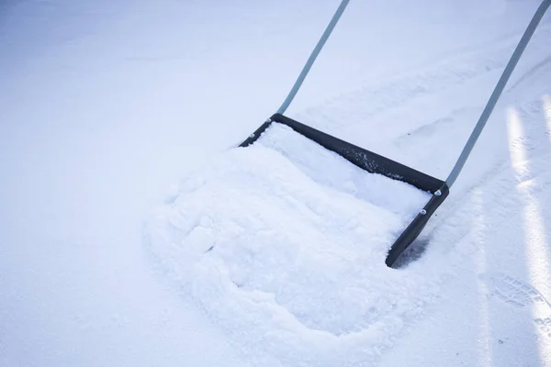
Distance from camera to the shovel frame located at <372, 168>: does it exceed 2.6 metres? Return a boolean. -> False
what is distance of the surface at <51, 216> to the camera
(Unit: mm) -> That's 1766 millimetres.
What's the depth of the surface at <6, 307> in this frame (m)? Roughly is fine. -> The camera is 1.50 metres from the surface at <6, 307>.
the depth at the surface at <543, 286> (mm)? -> The depth is 1550 millimetres.
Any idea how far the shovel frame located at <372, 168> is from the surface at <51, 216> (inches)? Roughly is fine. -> Best guess: 46 inches.
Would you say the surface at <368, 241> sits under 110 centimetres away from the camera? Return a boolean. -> False
